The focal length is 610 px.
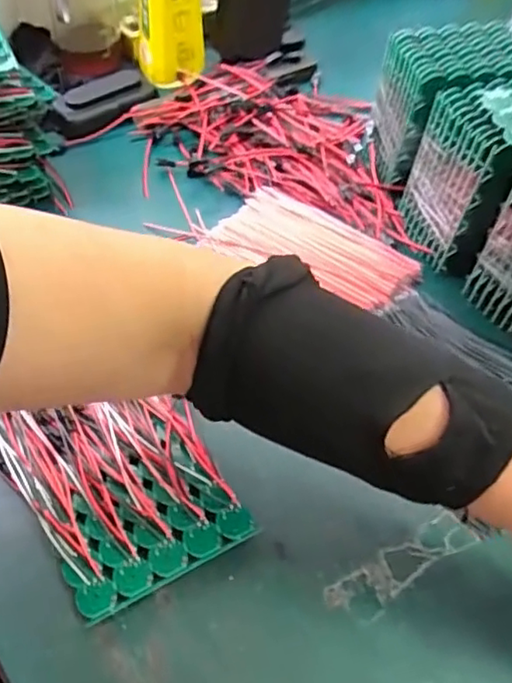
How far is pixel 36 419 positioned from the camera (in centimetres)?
36.7

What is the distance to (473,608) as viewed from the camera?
332 millimetres

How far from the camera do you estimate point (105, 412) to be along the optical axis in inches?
14.95

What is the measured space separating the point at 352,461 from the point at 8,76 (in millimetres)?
422

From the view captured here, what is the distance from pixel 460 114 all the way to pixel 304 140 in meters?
0.155

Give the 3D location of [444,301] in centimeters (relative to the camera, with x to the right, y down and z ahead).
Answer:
(13.9, -2.8, 49.5)

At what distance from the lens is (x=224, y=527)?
1.118 feet

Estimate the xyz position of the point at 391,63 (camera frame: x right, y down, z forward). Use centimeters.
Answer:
(10.1, -21.8, 52.5)

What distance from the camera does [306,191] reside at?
0.549 metres

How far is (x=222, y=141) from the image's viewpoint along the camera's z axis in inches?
22.98

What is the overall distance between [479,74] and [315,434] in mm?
342

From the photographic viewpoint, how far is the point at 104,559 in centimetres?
32.2

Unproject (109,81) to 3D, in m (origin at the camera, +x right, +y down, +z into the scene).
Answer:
(-0.159, -0.268, 0.644)

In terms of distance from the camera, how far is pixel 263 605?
32.3cm

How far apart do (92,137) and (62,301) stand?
1.386 ft

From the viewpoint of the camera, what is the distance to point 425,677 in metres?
0.306

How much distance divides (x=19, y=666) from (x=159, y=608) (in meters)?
0.077

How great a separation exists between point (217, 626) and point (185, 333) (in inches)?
6.35
